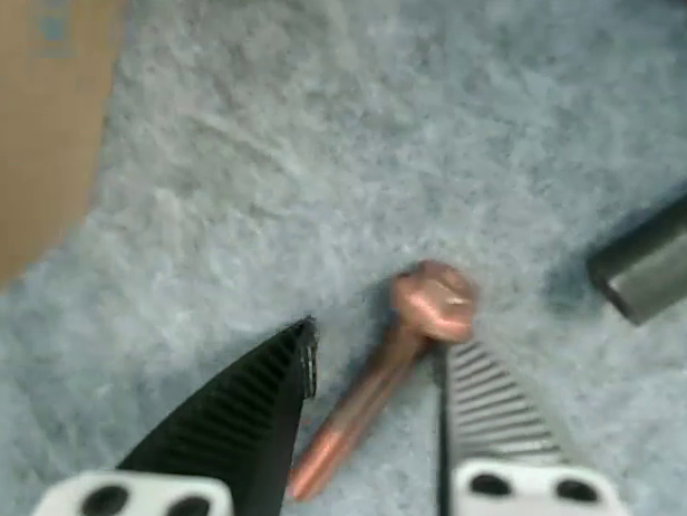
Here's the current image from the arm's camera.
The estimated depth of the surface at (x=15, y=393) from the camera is 4.8 inches.
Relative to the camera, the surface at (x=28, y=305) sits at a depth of 4.5 inches.
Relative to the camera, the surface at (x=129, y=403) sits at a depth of 5.0 inches.
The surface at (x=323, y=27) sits 3.7 inches from the camera.
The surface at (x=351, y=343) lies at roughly 4.8 inches from the camera.
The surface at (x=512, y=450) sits 3.3 inches from the camera.
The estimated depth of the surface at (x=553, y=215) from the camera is 4.4 inches.
